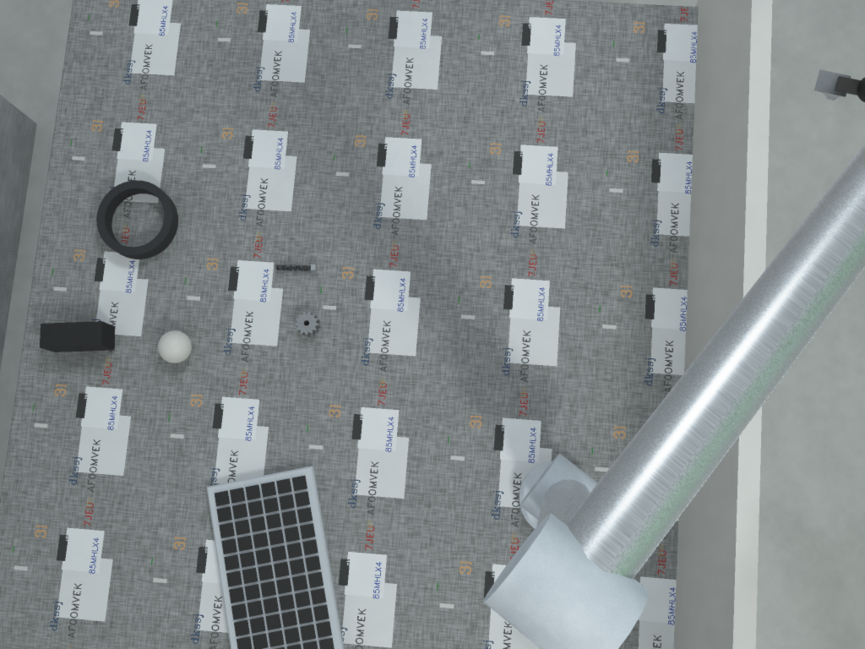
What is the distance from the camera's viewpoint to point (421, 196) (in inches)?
47.92

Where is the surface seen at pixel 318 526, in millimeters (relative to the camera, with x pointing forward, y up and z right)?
(1145, -240, -135)

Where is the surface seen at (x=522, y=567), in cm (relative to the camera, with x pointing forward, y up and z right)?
(54.2, -13.6, 5.1)

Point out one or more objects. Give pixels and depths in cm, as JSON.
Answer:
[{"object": "block", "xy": [77, 336], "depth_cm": 116.8}, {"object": "ball", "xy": [174, 346], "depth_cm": 116.3}]

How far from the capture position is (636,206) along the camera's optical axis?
1201mm

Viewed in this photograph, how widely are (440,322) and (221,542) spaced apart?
371 mm

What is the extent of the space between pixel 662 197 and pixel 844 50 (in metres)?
0.913

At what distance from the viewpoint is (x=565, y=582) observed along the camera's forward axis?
540 mm

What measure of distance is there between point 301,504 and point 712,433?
0.666 meters

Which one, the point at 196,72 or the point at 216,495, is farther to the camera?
the point at 196,72

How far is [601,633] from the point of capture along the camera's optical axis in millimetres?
535

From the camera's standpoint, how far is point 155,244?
1.201 meters

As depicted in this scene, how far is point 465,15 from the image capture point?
1.253 m

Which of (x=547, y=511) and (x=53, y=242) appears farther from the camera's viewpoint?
(x=53, y=242)

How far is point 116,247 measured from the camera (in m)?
1.203

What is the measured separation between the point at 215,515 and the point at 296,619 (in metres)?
0.156

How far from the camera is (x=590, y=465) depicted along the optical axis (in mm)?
1153

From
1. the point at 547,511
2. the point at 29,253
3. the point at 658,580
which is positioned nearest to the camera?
the point at 547,511
